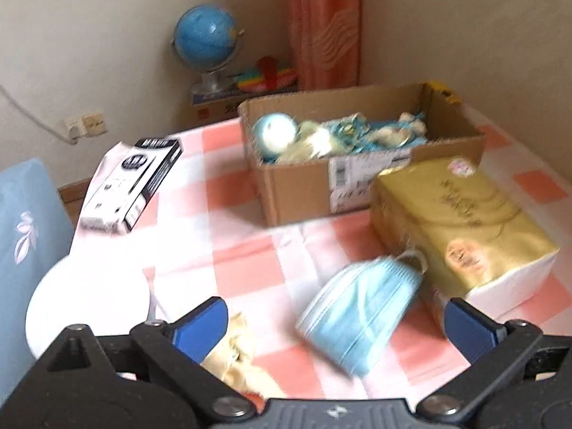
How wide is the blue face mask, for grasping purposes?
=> 5.4 centimetres
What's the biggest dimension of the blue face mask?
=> 9.2 centimetres
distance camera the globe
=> 87.6 centimetres
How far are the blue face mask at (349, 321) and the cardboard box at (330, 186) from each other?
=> 12.7 centimetres
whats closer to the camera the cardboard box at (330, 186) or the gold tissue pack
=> the gold tissue pack
